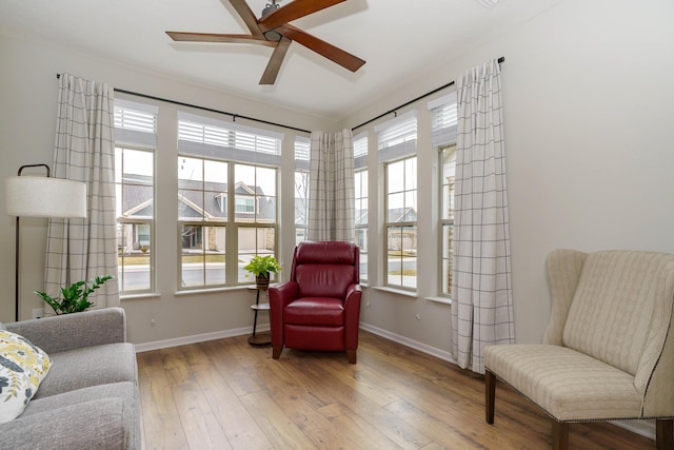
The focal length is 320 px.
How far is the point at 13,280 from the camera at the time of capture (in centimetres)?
260

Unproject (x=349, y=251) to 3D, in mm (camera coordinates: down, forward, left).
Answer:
(288, 3484, -132)

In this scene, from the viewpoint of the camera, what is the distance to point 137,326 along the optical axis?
3.12 metres

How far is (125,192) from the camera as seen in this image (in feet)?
10.5

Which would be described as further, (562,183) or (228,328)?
(228,328)

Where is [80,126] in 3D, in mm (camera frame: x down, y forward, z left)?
(-848, 2758, 2219)

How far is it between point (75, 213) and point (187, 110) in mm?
1718

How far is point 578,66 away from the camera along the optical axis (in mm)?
2117

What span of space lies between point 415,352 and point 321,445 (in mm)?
1645

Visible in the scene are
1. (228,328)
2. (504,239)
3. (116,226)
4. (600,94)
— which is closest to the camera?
(600,94)

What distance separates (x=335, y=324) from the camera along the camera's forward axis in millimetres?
2854

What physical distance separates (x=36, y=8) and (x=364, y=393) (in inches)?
144

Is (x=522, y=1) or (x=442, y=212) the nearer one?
(x=522, y=1)

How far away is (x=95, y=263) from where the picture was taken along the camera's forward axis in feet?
9.08

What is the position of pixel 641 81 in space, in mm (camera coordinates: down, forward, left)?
(-833, 1854, -1773)

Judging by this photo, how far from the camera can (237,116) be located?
367 centimetres

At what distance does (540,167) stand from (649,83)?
0.70 m

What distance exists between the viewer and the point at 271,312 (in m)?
2.99

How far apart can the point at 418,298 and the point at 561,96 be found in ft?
6.85

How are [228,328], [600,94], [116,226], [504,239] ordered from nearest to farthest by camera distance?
[600,94] → [504,239] → [116,226] → [228,328]

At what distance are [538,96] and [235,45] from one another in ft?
8.11

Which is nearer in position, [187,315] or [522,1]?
[522,1]

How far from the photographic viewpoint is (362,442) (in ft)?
5.74
